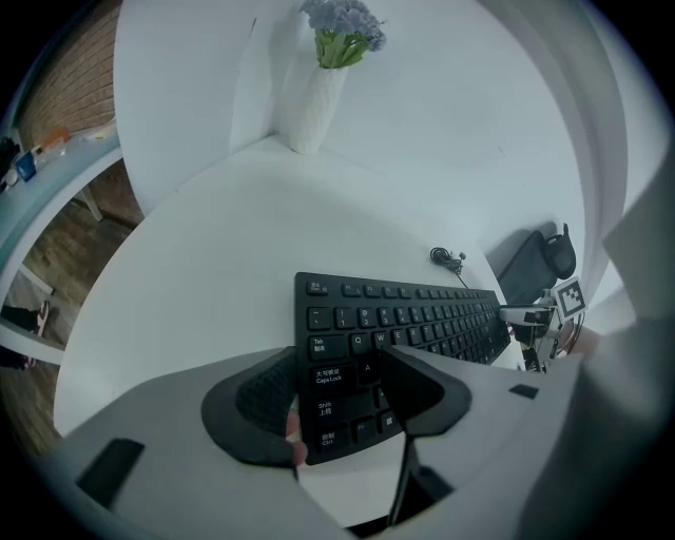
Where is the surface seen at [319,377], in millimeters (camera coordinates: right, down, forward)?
(-12, 66, 85)

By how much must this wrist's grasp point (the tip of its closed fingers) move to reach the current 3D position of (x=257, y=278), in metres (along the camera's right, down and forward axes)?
(-0.072, -0.045, 0.009)

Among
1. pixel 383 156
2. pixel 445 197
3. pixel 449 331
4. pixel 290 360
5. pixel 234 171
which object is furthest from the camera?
pixel 445 197

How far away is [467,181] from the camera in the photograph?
35.9 cm

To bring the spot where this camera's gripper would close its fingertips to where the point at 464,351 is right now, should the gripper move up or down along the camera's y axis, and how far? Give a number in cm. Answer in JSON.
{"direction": "down", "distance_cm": 3.1}

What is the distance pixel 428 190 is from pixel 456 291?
0.38 m

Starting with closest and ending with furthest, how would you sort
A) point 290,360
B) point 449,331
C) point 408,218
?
point 290,360 < point 449,331 < point 408,218

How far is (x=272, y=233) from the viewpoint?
0.15 metres

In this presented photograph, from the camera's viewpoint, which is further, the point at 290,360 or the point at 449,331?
the point at 449,331

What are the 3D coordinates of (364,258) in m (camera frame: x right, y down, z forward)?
(0.029, -0.011, 0.179)

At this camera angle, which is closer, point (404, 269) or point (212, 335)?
point (212, 335)

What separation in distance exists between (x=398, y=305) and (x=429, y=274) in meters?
0.13

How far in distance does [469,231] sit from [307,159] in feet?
1.98

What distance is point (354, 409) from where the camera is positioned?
0.08 metres

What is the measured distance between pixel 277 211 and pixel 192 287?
0.12 m

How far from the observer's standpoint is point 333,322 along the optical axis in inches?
4.06

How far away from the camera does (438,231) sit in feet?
1.11

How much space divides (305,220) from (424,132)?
385 millimetres

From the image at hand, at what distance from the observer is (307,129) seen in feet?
0.81

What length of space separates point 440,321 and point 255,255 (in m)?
0.18

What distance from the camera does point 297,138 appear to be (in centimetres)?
26.0

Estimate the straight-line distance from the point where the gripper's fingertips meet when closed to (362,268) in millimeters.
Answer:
81

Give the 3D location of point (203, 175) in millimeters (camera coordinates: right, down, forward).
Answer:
(-177, -121, 152)

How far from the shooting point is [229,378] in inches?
1.87

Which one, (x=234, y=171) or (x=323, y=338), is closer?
(x=323, y=338)

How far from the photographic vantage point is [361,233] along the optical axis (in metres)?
0.20

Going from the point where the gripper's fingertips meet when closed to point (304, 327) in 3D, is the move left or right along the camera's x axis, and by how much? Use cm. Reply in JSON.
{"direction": "left", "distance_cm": 3.0}
